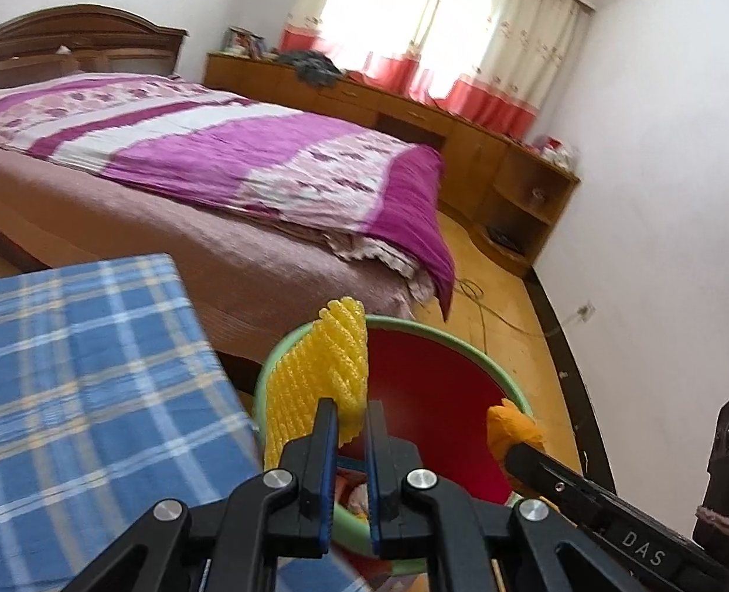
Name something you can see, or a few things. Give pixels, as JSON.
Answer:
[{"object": "blue plaid table", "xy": [37, 399]}, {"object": "yellow foam net", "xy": [322, 384]}]

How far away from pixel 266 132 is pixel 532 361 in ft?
4.989

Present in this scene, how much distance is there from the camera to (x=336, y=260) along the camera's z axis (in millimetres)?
689

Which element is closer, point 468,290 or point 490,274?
point 468,290

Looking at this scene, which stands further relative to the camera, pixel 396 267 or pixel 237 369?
pixel 237 369

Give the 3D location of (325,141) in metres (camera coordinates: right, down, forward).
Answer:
(-0.153, -0.624, 1.357)

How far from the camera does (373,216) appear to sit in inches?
27.89

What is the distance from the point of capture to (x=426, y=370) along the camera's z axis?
391 mm

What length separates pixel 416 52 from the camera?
2.546 m

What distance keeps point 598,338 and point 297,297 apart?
1320 mm

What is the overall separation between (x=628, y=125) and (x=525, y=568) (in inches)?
87.40

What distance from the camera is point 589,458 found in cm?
104.8

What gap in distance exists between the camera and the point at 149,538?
0.048 m

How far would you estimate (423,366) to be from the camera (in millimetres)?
391

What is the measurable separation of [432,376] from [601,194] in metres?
1.837

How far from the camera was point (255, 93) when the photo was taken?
8.855ft

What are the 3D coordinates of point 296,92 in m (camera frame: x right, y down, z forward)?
(-0.557, -1.730, 2.668)

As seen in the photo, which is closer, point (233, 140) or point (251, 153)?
point (251, 153)
